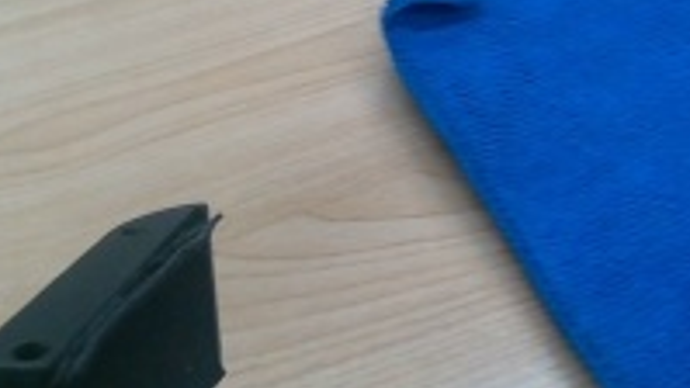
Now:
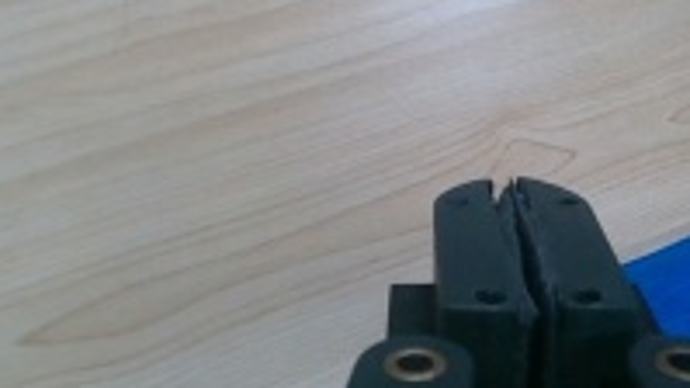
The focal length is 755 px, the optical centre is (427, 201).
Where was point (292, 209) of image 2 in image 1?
[226, 48]
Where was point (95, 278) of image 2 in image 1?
[31, 106]
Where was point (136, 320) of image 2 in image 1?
[65, 137]
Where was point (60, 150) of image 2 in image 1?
[15, 11]
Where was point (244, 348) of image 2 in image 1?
[164, 157]
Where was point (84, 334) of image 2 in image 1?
[15, 149]
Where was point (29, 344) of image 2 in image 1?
out of view
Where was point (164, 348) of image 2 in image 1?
[88, 158]
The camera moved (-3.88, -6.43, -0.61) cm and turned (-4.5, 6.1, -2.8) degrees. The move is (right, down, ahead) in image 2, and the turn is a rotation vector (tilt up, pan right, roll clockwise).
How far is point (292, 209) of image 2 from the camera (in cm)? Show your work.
Same point in image 1: (226, 48)
Lens distortion: small
Without the rotation = (226, 48) rotated by (4.5, -6.1, 2.8) degrees = (142, -34)
Shift in y = -34 - 209 = -243 px
Pixels from centre = -34 - 201 = -235 px
Depth = (focal length * move down - pixels from centre * move ahead) / shift = (755 * (-6.43) - (-235) * (-0.61)) / (-243) = (-4854.65 - 143.35) / (-243) = -4998 / (-243) = 20.6 cm
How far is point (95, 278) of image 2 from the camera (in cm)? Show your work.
Same point in image 1: (31, 106)
Lens distortion: small
Without the rotation = (31, 106) rotated by (4.5, -6.1, 2.8) degrees = (-78, 14)
Shift in y = 14 - 278 = -264 px
Pixels from centre = 14 - 201 = -187 px
Depth = (focal length * move down - pixels from centre * move ahead) / shift = (755 * (-6.43) - (-187) * (-0.61)) / (-264) = (-4854.65 - 114.07) / (-264) = -4968.72 / (-264) = 18.8 cm
